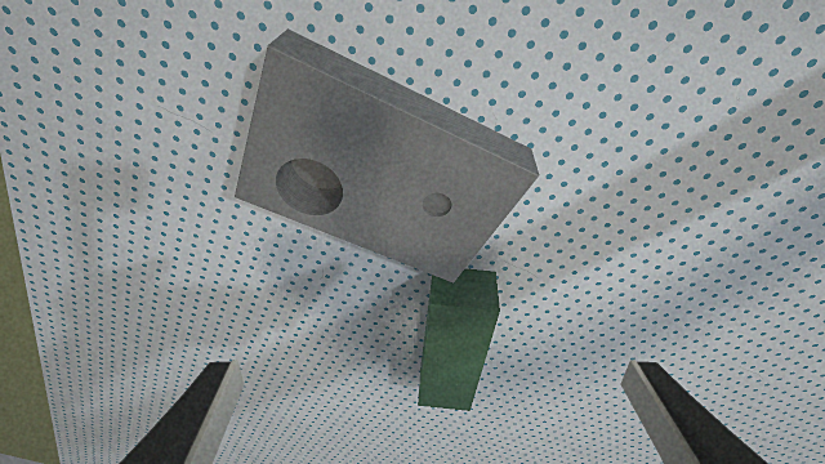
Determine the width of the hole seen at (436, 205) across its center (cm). 1.7 centimetres
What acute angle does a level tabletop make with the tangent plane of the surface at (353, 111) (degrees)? 0 degrees
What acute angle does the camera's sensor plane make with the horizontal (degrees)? 40 degrees
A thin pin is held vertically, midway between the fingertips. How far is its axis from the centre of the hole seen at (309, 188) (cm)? 8.0 centimetres
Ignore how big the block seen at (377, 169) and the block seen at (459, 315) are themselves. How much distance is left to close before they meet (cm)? 1.4 centimetres
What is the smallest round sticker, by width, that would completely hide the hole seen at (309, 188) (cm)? 3.9 centimetres
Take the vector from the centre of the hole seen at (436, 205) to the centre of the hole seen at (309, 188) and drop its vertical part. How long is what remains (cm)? 7.3 centimetres
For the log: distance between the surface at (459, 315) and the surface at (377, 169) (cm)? 12.1 centimetres
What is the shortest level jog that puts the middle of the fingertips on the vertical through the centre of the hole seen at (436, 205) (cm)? 3.3 centimetres
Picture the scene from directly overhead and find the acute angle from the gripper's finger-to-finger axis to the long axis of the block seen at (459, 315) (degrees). 88 degrees
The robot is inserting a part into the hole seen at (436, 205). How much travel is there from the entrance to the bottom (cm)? 0.3 centimetres
